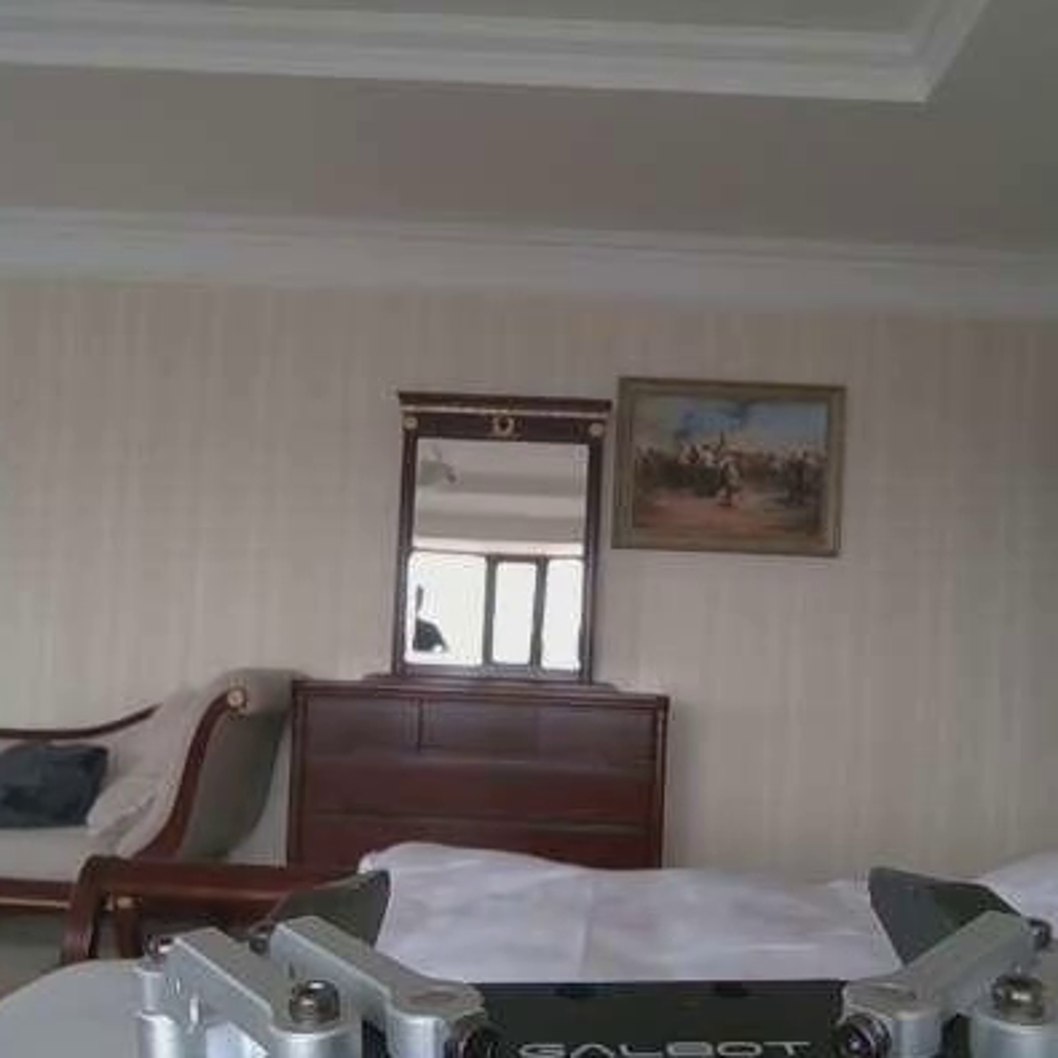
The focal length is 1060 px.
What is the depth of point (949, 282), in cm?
375.1
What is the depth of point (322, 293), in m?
3.741
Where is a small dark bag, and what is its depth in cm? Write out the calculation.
Position in the image: (28, 786)
Edge pixels: (25, 743), (25, 826)
Size in pixels = 826 - 743 = 83 px
True size: about 25.9 cm
Distance from the camera = focal length * true size / size in pixels = 1060 * 25.9 / 83 = 330.8 cm
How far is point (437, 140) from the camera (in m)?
3.100
